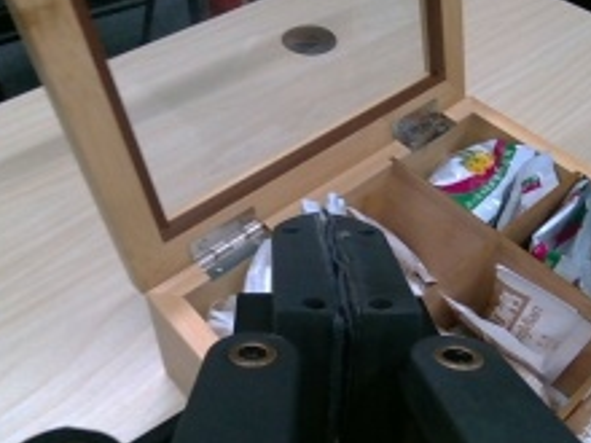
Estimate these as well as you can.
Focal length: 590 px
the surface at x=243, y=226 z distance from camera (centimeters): 28
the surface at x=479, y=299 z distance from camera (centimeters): 29
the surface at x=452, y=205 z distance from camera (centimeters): 30
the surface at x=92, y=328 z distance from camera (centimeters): 33
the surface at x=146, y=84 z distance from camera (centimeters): 24
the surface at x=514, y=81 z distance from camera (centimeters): 50
